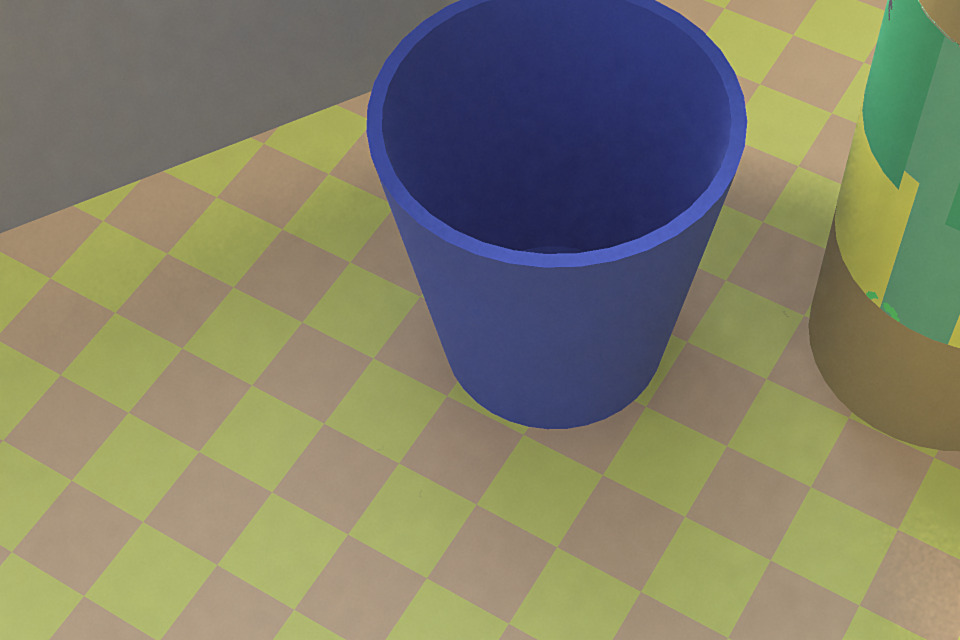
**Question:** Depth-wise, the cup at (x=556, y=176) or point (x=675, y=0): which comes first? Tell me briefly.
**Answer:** Pretty sure it's the cup at (x=556, y=176).

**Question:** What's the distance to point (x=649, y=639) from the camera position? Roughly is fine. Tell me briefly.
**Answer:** Maybe 319 mm.

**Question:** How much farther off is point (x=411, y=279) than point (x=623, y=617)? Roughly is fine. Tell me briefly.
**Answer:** I'd say 50 mm.

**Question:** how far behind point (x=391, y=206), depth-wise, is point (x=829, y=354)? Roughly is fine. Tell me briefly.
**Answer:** 48 mm behind.

